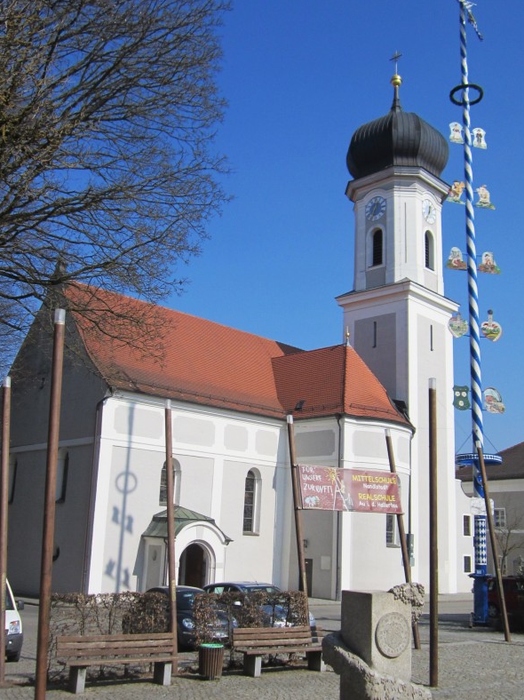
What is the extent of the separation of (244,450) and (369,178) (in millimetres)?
15805

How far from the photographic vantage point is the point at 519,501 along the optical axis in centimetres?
4910

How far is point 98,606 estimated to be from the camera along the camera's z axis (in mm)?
13199

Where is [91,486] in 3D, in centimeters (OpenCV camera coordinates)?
(-589, 470, 2714)

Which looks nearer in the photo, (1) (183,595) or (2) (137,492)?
(1) (183,595)

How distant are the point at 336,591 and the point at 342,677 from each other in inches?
887

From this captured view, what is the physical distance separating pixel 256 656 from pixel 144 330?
5.90 m

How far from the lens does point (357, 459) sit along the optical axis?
31902 millimetres

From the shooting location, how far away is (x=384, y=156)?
38.7 m

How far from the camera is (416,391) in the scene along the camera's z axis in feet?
119

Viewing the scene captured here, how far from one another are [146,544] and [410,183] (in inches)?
851

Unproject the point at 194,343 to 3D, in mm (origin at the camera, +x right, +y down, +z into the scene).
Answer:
(-2949, -288, 34170)

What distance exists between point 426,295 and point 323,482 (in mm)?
22280

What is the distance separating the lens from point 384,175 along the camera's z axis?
127 ft

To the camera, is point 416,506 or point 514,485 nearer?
point 416,506

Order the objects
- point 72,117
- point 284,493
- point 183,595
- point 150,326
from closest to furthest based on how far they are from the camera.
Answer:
point 72,117 < point 150,326 < point 183,595 < point 284,493

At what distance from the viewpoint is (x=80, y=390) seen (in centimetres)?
2902

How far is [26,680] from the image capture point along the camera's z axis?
11948 mm

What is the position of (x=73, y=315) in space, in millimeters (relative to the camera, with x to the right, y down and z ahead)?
(-3650, -661, 15211)

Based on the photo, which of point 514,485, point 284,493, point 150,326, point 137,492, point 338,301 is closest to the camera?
point 150,326

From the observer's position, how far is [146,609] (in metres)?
13.8

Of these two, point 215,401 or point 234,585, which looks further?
point 215,401

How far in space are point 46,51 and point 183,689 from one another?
902 centimetres
